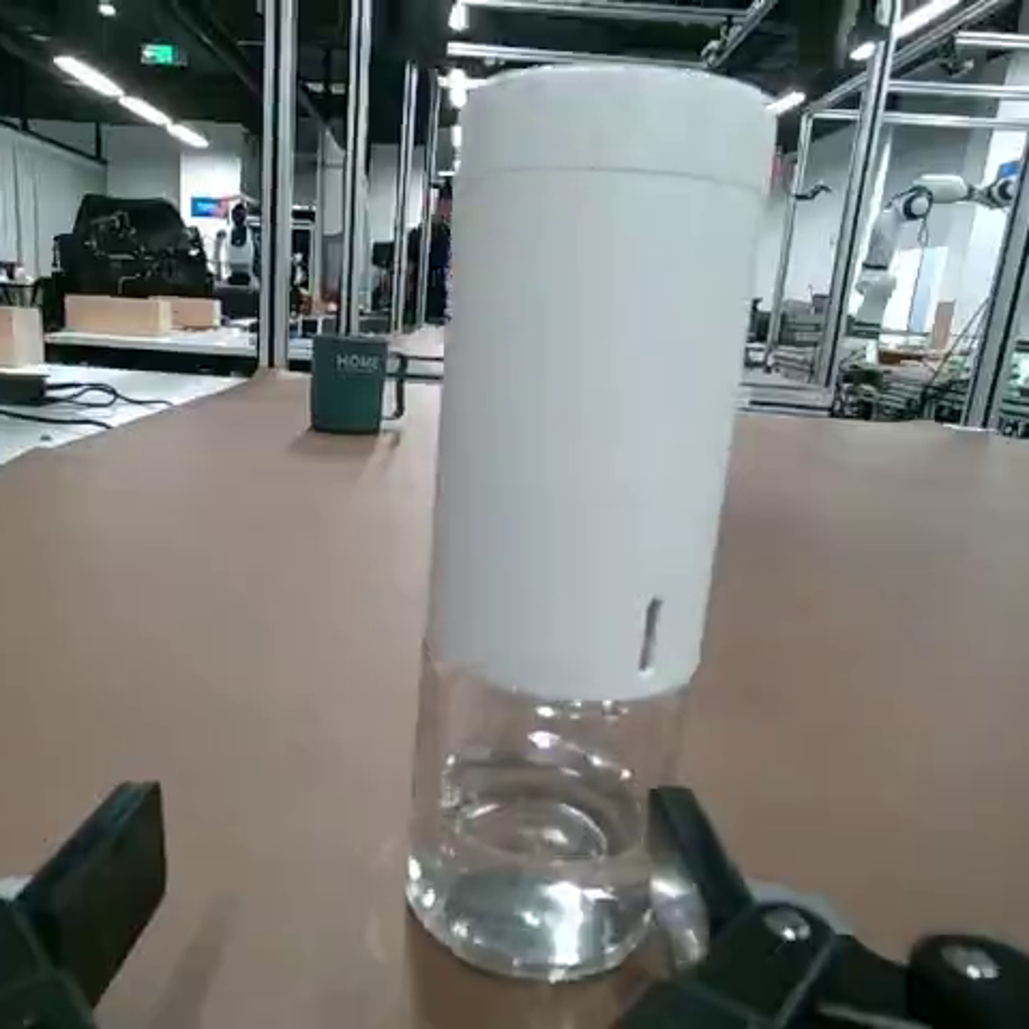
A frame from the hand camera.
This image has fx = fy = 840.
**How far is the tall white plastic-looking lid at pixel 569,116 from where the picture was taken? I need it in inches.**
5.3 inches.

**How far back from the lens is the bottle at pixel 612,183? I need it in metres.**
0.137 metres.

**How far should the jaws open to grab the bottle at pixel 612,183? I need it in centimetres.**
5.6 centimetres.

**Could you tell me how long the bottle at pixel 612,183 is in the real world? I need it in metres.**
0.179 metres.

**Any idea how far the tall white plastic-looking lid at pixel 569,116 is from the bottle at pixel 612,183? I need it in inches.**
0.5 inches.

